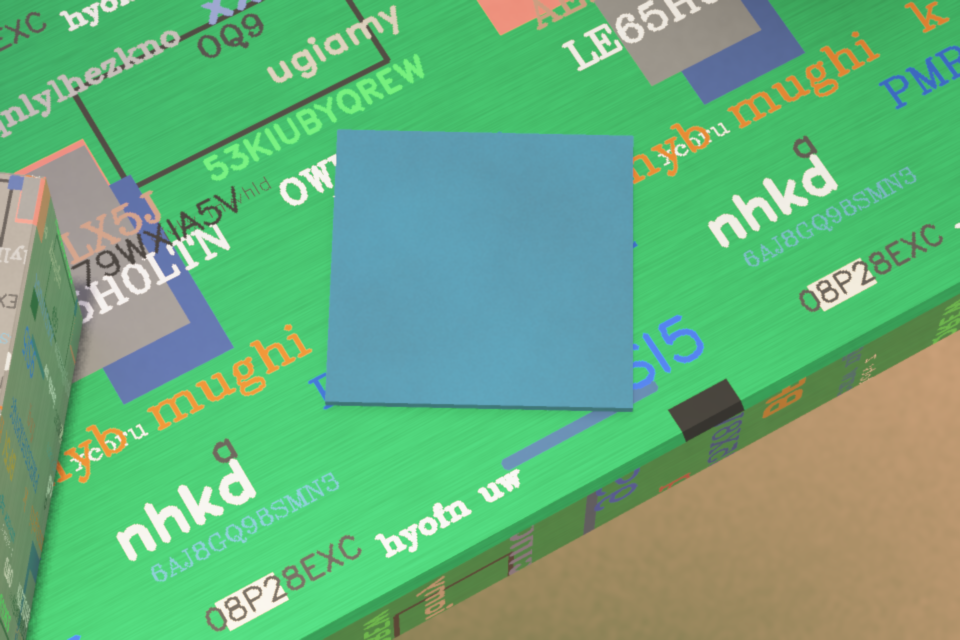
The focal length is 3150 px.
[request] The tile located at (482, 271) from the spot at pixel (501, 197), distance?
[reply] 2 cm
[request] Would you say the spot at pixel (630, 279) sits under 50 cm away from the camera?
[reply] no
[request] Where along the depth axis is the spot at pixel (501, 197), counting from the camera?
[reply] 76 cm
[request] What is the distance between the spot at pixel (188, 11) and the spot at pixel (326, 387), measured point to point?
[reply] 11 cm
